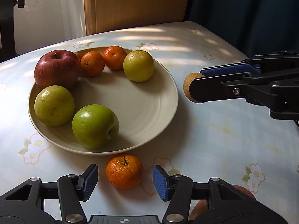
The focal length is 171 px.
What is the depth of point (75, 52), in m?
0.246
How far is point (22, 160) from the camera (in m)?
0.175
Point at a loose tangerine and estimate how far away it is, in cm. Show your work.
Location: (124, 171)
Edge pixels: (105, 171), (143, 171)
Size in the image = 143 − 105 = 38 px
Real size ≈ 3.5 cm
Depth = focal length × real size / size in the image = 171 × 3.5 / 38 = 15.8 cm
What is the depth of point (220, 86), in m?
0.098
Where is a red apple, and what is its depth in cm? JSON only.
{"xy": [57, 68], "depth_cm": 18.3}
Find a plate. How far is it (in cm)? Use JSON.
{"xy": [150, 101], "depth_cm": 22.9}
